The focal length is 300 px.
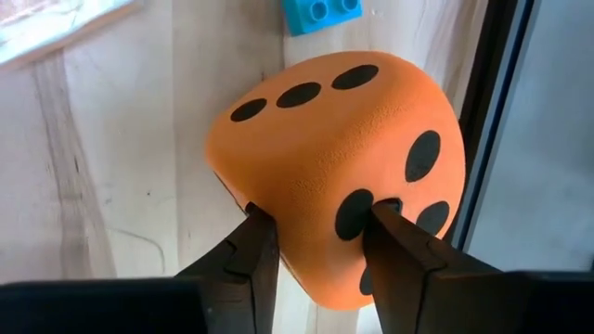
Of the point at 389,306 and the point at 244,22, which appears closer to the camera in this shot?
the point at 389,306

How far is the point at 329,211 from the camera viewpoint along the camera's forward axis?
0.289 ft

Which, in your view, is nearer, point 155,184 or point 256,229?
point 256,229

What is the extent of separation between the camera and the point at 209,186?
164 mm

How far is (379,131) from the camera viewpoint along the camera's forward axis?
92 mm

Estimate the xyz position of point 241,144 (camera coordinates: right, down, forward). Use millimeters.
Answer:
(-19, -7, 106)

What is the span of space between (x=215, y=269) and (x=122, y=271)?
0.441ft

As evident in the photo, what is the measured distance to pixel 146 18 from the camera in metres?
0.132

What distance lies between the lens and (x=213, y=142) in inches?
4.65

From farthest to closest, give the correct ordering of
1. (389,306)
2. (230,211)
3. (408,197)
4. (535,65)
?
(535,65), (230,211), (408,197), (389,306)

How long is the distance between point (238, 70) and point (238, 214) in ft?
0.261

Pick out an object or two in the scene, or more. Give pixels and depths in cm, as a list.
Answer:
- orange die [343,167]: 8.7 cm
- teal brick [321,14]: 13.4 cm

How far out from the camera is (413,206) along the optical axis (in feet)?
0.344

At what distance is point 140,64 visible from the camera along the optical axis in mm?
136

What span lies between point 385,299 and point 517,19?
189 mm

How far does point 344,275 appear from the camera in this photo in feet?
0.323

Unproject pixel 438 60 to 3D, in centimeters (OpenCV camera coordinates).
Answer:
(8.7, -6.3, 18.2)

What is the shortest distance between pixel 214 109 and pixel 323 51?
64 millimetres
